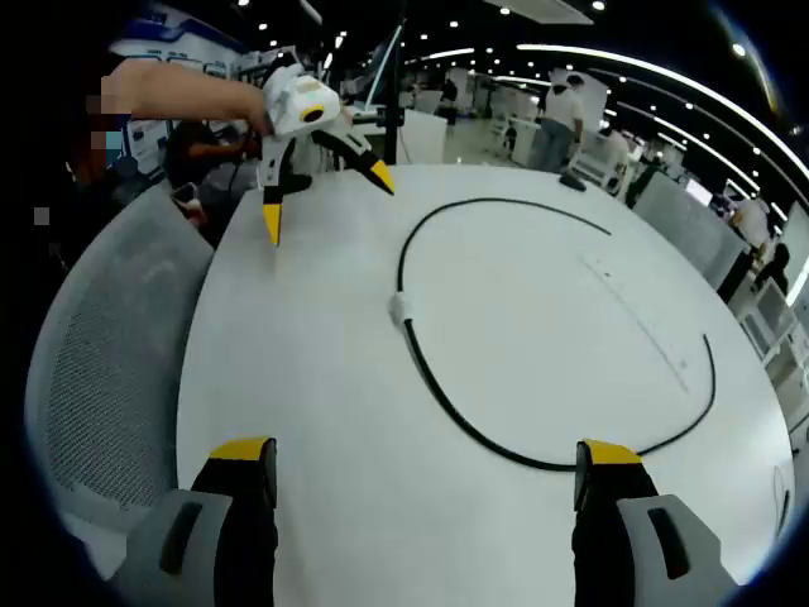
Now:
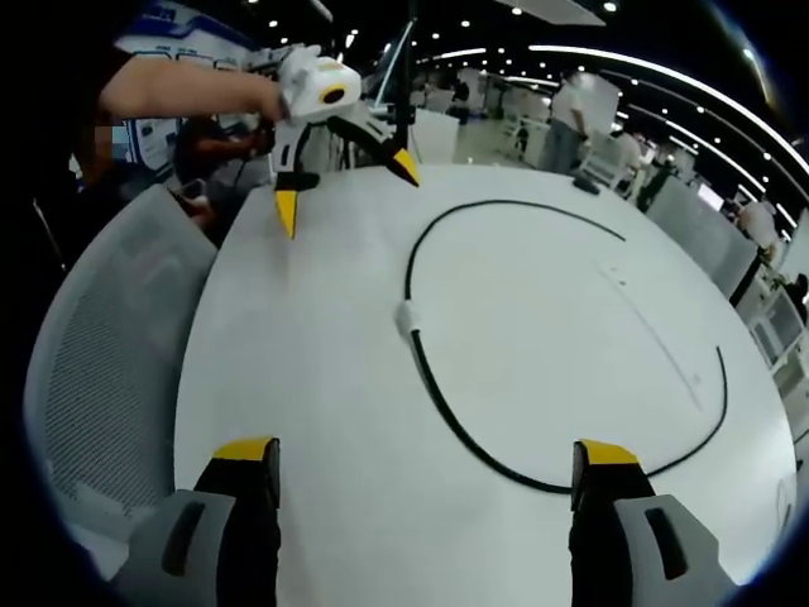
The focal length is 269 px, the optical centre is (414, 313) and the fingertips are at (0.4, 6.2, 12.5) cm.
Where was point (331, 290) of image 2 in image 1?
[325, 284]
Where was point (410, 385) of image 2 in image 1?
[404, 373]
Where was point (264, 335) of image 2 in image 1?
[258, 328]
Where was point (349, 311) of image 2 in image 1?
[343, 303]
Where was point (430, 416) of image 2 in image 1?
[425, 402]
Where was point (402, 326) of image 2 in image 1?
[395, 316]
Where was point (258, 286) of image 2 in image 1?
[253, 285]
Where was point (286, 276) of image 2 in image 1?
[280, 274]
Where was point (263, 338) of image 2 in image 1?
[257, 331]
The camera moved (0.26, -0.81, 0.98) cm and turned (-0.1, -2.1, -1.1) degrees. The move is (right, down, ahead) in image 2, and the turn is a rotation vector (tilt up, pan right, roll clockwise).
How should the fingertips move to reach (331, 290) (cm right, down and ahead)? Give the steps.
In image 1: (325, 284)
Lens distortion: small
With the camera's turn undone = (325, 284) rotated by (0.1, 2.1, 1.1) degrees = (336, 282)
Disparity in y = 282 - 290 = -8 px, too small to triangulate
Depth ≈ 28.2 cm
Right of the camera ≈ -9.0 cm
Down from the camera ≈ -2.6 cm
Offset = (right, down, depth) - fingertips = (-9.0, -2.6, 28.2) - (0.4, 6.2, 12.5) = (-9.4, -8.8, 15.7) cm
Between the fingers? no
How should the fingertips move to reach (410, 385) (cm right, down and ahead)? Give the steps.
In image 1: (404, 373)
Lens distortion: small
With the camera's turn undone = (404, 373) rotated by (0.1, 2.1, 1.1) degrees = (413, 372)
Disparity in y = 372 - 385 = -13 px
Pixels from centre = 372 - 313 = 59 px
Depth = (focal length × move down - pixels from centre × move ahead) / disparity = (269 × (-0.81) - 59 × 0.98) / (-13) = (-217.89 - 57.82) / (-13) = -275.71 / (-13) = 21.2 cm
Right of the camera = (x - centre x) × depth / focal length = (410 - 414) × 21.2 / 269 = -0.3 cm
Down from the camera = (y - centre y) × depth / focal length = (385 - 313) × 21.2 / 269 = 5.7 cm
Offset = (right, down, depth) - fingertips = (-0.3, 5.7, 21.2) - (0.4, 6.2, 12.5) = (-0.7, -0.5, 8.7) cm
Between the fingers? no
